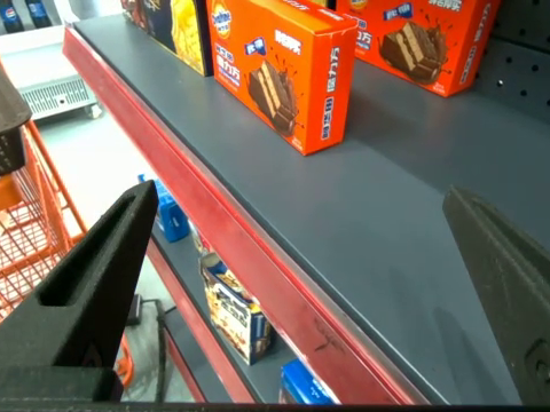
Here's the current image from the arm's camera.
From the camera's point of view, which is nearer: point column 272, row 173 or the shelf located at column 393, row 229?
The shelf located at column 393, row 229, I think.
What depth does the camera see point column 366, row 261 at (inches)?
Depth: 8.8 in.
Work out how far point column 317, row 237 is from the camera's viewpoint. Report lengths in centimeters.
Close to 23.6 cm.
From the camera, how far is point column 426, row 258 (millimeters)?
It's 221 mm away.
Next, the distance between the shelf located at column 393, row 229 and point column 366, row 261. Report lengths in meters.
About 0.031 m, straight-line.
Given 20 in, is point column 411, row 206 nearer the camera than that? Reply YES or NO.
YES
